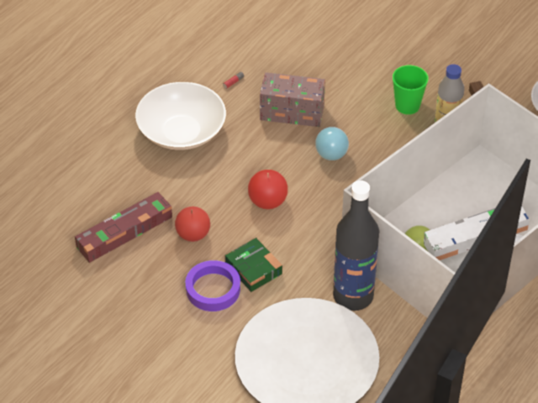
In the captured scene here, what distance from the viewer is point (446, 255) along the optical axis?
9.019 ft

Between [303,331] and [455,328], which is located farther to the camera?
[303,331]

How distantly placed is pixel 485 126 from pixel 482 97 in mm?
87

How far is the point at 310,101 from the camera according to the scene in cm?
300.2

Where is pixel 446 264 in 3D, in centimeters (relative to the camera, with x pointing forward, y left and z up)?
(281.8, -33.5, -11.8)

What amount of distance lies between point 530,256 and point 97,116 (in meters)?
0.944

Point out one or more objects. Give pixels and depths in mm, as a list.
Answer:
- bottle (450, 91): 2950 mm

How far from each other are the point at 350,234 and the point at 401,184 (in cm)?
29.9

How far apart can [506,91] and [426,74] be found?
0.196 meters

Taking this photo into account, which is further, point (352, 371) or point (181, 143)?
point (181, 143)

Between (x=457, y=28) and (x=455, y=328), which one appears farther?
(x=457, y=28)

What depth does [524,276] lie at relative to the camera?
275.5 cm

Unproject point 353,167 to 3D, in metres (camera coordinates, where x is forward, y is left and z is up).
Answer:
(2.983, -0.169, 0.068)

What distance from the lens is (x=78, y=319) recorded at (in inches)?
107.77

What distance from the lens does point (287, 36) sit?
3.233 meters

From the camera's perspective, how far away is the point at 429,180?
294.8cm

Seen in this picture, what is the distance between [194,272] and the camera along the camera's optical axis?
277.8cm

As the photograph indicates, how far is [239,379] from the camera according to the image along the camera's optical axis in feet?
8.695
